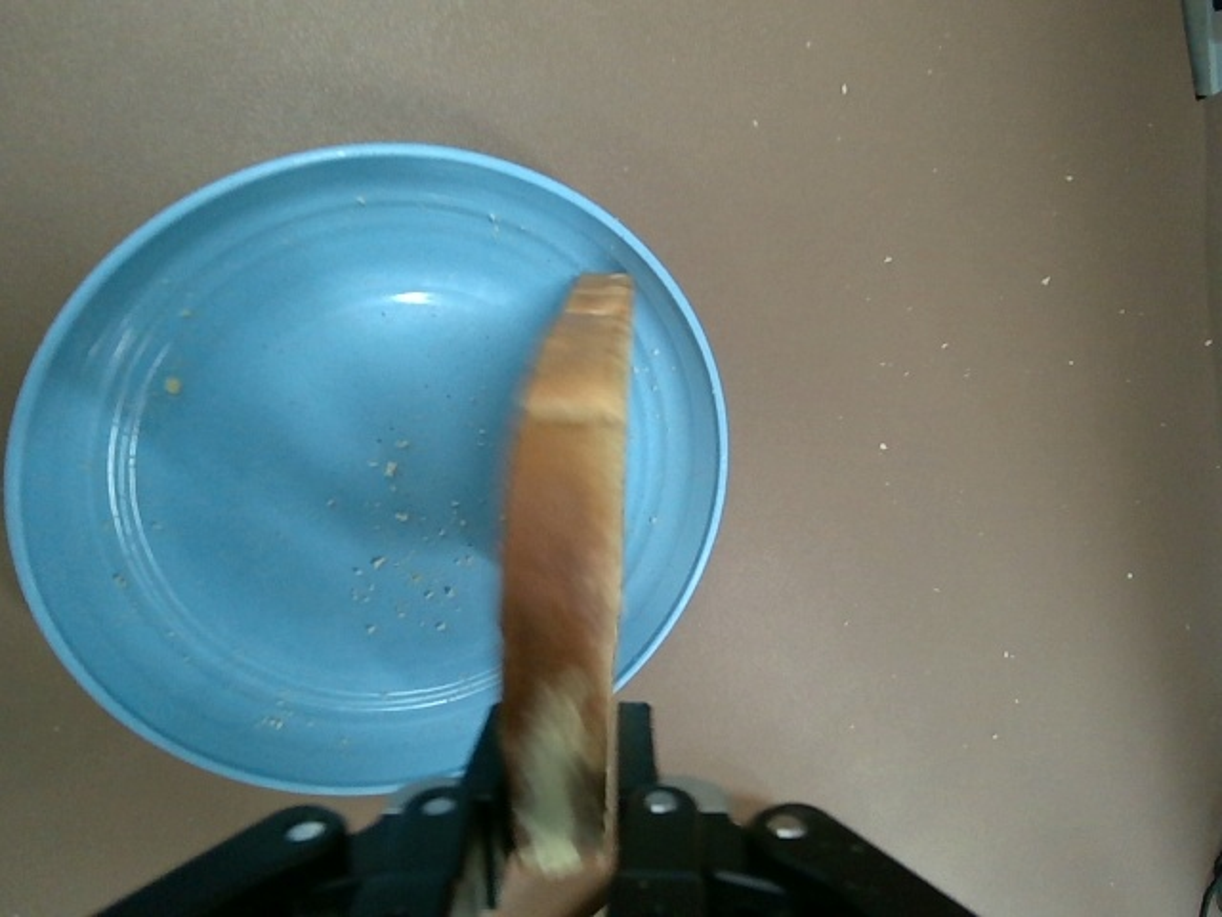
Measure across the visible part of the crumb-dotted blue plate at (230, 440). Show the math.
Actual size: about 19.3 cm
Edges: (40, 630), (685, 296)
Apparent size = sqrt((685 - 40)^2 + (630 - 296)^2) = 726 px
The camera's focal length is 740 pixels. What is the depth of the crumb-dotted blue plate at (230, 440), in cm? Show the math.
Distance = focal length * actual size / apparent size = 740 * 19.3 / 726 = 19.7 cm
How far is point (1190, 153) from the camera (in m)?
0.331
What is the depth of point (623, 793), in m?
0.124
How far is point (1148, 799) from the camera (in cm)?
53.8
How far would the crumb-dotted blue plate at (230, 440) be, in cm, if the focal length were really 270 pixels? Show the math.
Distance = focal length * actual size / apparent size = 270 * 19.3 / 726 = 7.2 cm
